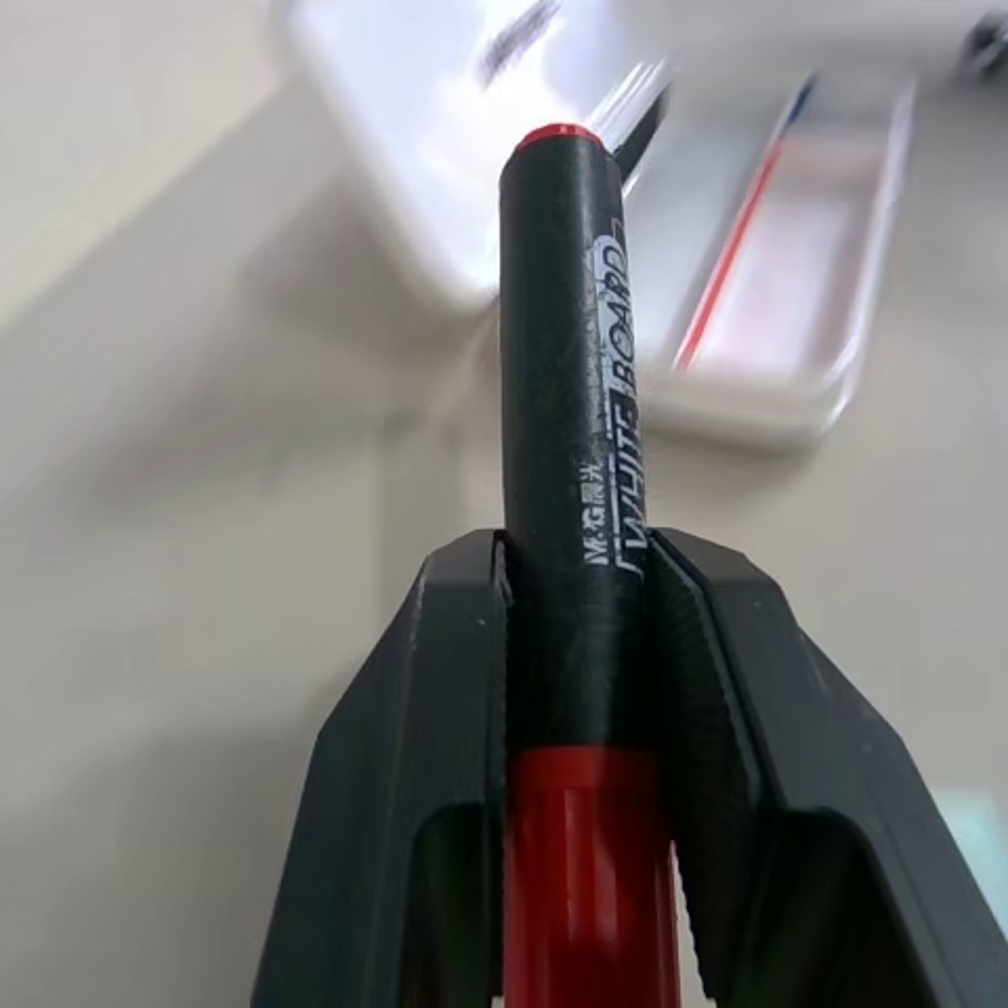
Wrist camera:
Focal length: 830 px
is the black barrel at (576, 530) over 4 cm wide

no

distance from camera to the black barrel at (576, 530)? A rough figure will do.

9 cm

